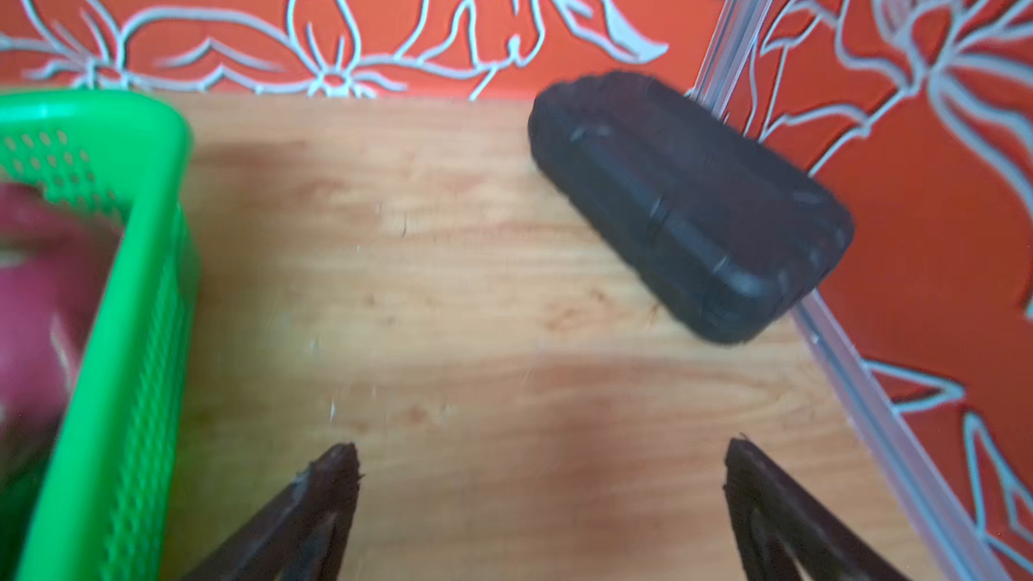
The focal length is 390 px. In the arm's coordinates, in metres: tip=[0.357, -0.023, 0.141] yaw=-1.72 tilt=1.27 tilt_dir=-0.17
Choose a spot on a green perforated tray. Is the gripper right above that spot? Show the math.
Green perforated tray: at (101, 146)
Spot straight below the gripper: (526, 564)
Offset right in the picture ≈ -0.266 m
Offset up in the picture ≈ 0.171 m
Picture right, in the arm's axes = (cos(yaw), sin(yaw)) = (cos(-1.72), sin(-1.72)) = (-0.149, -0.989)
Picture up, in the arm's axes = (-sin(yaw), cos(yaw)) = (0.989, -0.149)
Move = offset right · picture right + offset up · picture up = -0.266 · (-0.149, -0.989) + 0.171 · (0.989, -0.149) = (0.209, 0.238) m
Goal = tip + move = (0.357, -0.023) + (0.209, 0.238) = (0.566, 0.215) m
Distance to move = √(0.209² + 0.238²) = 0.317 m
Lined up (within 0.02 m)? 0.317 ≥ 0.02, so no
